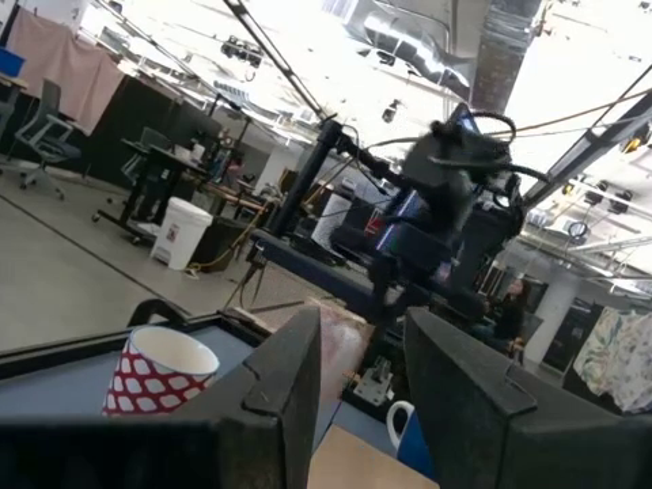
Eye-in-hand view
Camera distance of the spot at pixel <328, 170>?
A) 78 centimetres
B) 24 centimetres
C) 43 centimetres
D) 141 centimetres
D) 141 centimetres
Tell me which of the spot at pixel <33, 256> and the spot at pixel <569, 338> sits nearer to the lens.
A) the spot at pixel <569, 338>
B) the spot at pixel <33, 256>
B) the spot at pixel <33, 256>
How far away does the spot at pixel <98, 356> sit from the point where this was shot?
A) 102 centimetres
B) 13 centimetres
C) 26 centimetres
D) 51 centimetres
D) 51 centimetres
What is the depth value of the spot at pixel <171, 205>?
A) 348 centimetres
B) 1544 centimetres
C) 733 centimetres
A) 348 centimetres
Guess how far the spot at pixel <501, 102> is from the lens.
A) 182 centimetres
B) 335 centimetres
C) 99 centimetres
B) 335 centimetres
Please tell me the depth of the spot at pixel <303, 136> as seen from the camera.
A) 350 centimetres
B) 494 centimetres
B) 494 centimetres
